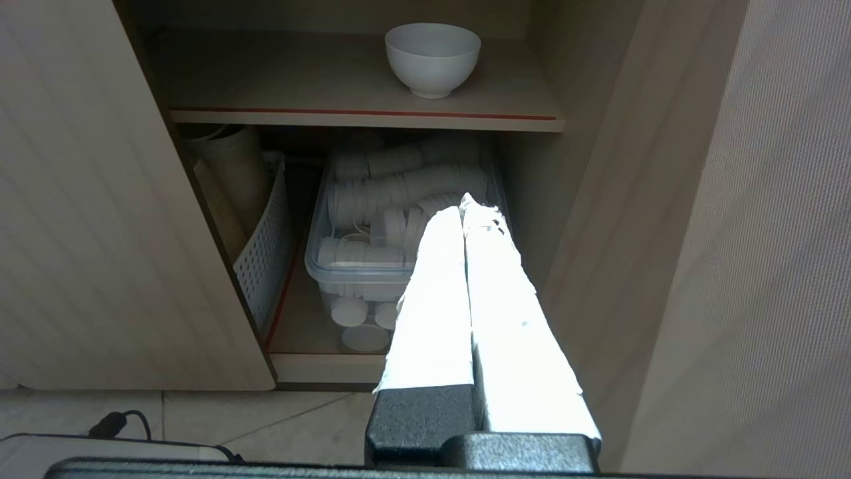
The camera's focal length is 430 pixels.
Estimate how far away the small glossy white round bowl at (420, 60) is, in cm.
49.8
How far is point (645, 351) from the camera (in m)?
0.35
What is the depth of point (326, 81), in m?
0.56
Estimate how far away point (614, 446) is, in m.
0.41
